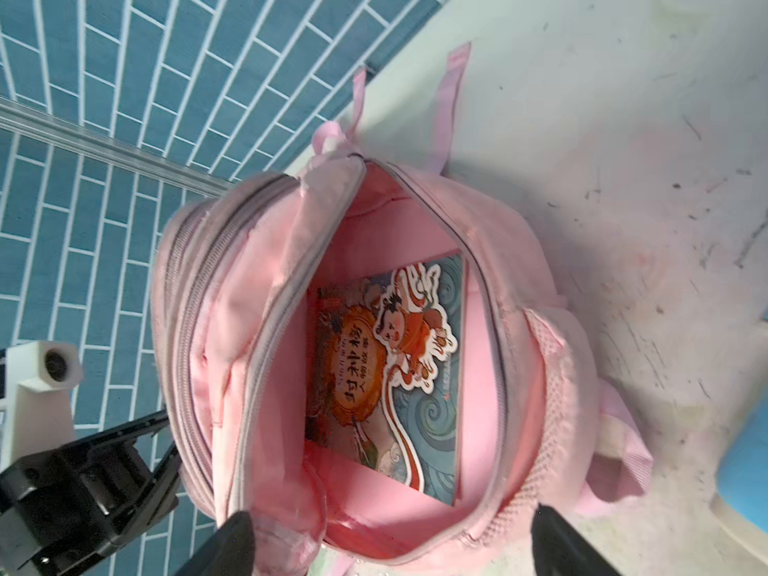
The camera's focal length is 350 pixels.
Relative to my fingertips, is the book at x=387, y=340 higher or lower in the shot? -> higher
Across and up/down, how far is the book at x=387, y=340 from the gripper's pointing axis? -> 0.3 cm to the right / 2.5 cm down
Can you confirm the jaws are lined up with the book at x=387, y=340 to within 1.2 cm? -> no
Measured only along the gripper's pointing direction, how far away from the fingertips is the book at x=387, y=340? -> 14.0 cm
